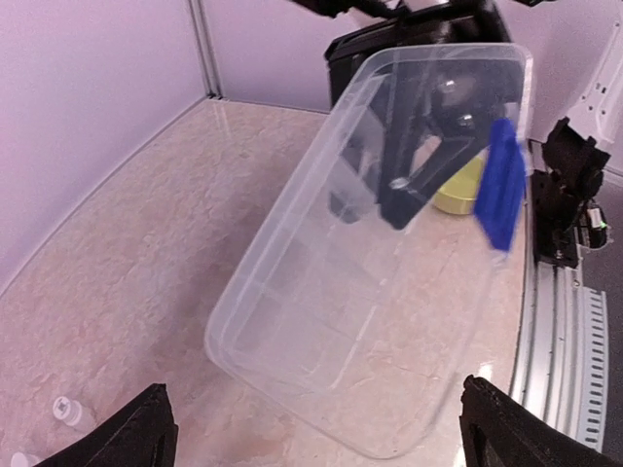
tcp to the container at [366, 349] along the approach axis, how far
0.188 meters

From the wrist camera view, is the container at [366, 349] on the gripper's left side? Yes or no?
no

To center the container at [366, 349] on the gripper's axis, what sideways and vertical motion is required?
0.055 meters right; 0.168 meters down

